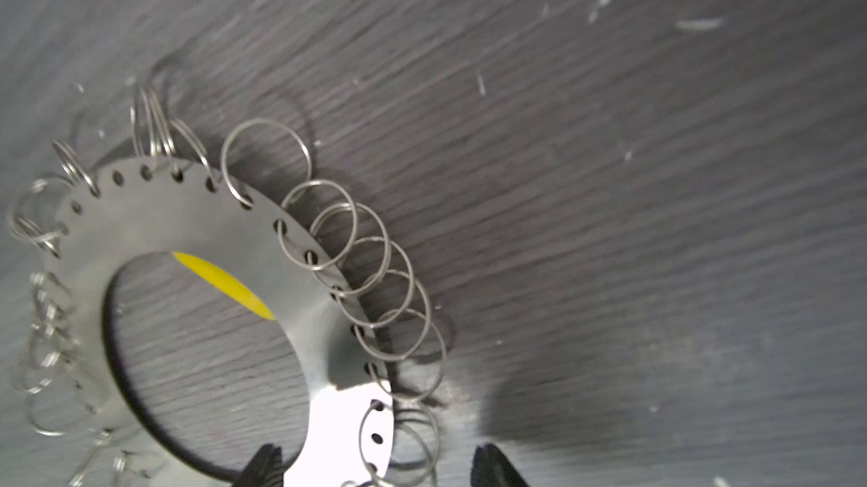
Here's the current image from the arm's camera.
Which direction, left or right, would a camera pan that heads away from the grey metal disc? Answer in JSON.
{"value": "right"}
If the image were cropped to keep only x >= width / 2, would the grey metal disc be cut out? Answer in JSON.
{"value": "yes"}
